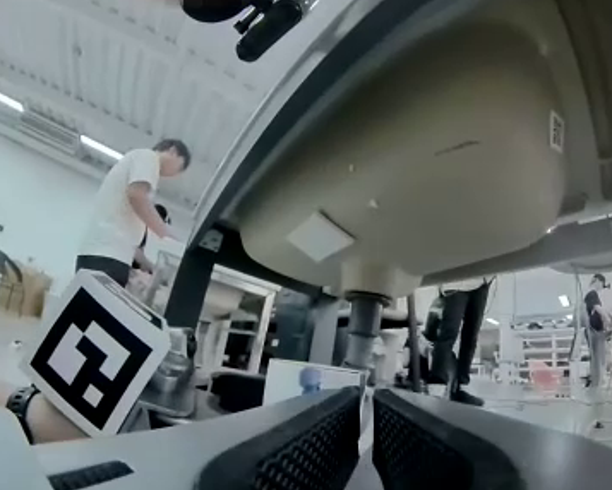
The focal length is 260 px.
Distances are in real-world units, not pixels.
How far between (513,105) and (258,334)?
1.030 meters

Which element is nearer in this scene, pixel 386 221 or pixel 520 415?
pixel 386 221

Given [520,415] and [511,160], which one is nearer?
[511,160]

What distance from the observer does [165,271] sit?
2.958 feet

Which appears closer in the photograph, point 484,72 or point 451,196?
point 484,72

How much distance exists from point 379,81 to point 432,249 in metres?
0.166

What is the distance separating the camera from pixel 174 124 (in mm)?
3283

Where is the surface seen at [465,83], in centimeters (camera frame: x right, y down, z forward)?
(9.3, -10.4, 12.7)

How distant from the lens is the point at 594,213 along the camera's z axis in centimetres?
21.8

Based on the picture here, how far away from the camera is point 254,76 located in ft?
7.963

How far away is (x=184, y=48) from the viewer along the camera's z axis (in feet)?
7.312

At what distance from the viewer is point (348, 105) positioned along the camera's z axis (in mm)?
184

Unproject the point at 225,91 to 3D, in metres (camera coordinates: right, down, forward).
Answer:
(-0.850, -1.515, 2.435)

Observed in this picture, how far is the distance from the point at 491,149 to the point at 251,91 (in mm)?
2956

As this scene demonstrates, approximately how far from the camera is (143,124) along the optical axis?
3.361m

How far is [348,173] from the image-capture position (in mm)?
212

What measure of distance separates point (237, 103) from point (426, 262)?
2806 mm

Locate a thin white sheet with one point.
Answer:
(362,425)
